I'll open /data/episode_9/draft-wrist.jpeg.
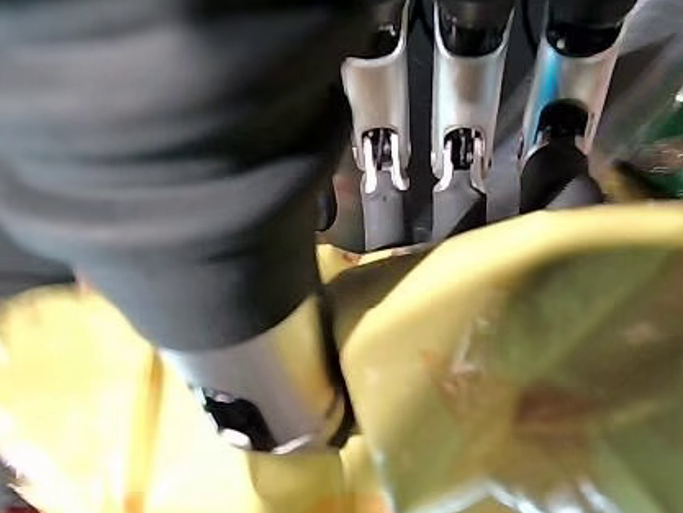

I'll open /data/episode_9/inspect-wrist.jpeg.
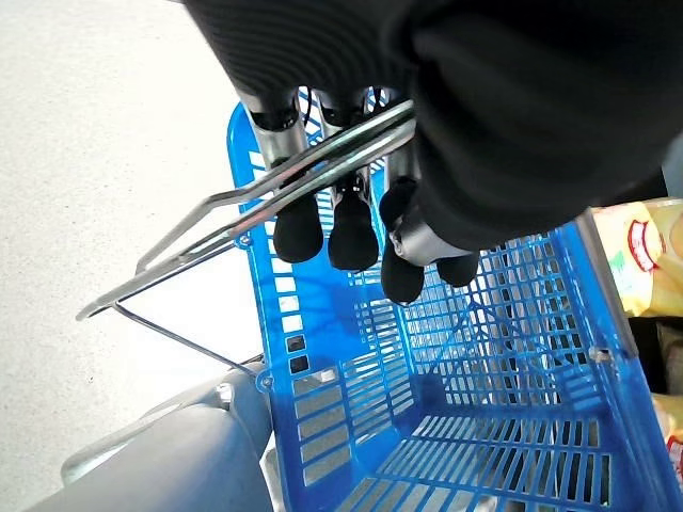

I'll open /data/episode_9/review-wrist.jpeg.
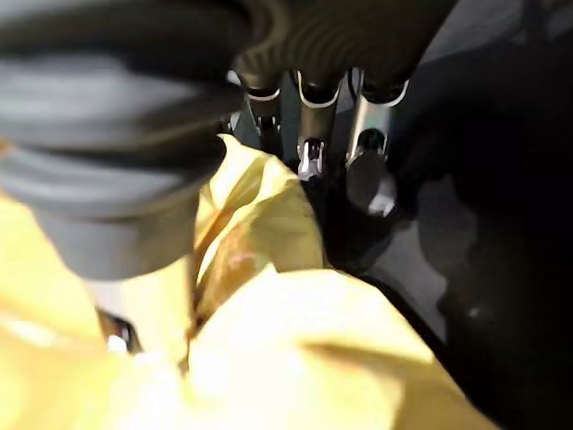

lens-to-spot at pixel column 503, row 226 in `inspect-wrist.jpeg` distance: 76 millimeters
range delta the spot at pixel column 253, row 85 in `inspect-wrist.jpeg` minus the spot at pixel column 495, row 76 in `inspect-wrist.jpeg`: 37 millimeters
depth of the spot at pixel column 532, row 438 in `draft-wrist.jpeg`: 90 millimeters
